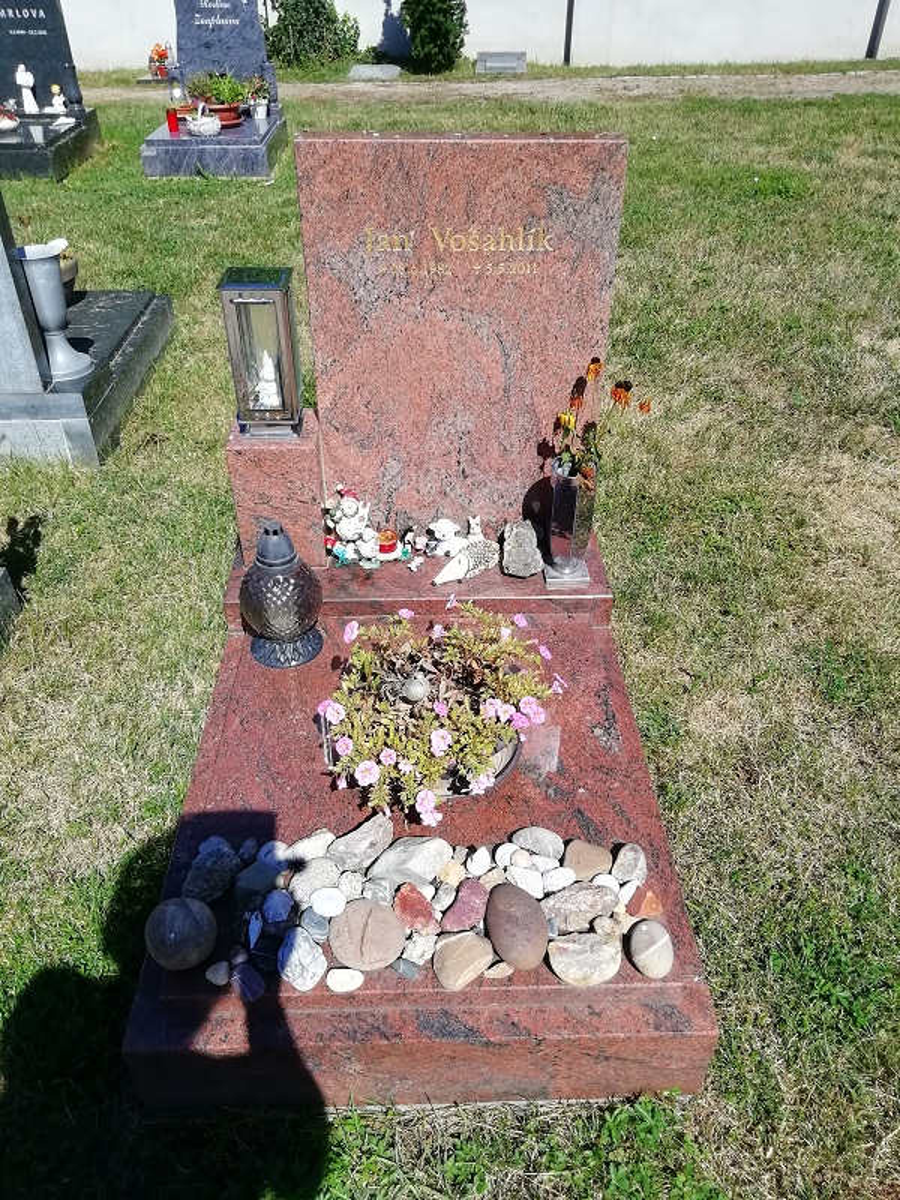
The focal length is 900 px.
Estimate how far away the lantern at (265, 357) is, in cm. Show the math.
Opposite edges: (253, 266), (268, 426)
Actual size: about 32.7 cm
Apparent size = sqrt((268 - 253)^2 + (426 - 266)^2) = 161 px
Depth = focal length * actual size / apparent size = 900 * 32.7 / 161 = 182.8 cm
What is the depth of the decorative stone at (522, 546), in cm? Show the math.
Opposite edges: (522, 520), (522, 578)
Actual size: about 12.6 cm
Apparent size = 578 - 520 = 58 px
Depth = focal length * actual size / apparent size = 900 * 12.6 / 58 = 195.5 cm
